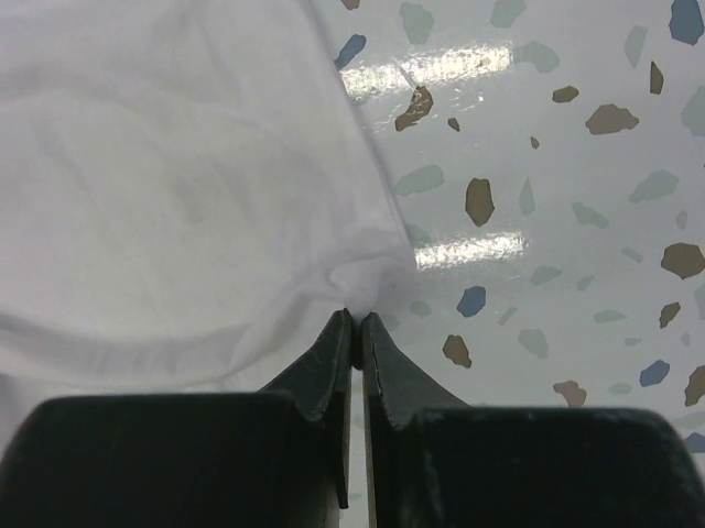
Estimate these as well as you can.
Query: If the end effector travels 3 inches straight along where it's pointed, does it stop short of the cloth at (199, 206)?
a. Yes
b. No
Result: b
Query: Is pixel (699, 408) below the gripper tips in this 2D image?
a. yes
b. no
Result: a
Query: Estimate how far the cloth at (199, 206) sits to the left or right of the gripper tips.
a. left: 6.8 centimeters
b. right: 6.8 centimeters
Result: a
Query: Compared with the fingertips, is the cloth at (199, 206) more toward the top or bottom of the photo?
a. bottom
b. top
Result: b
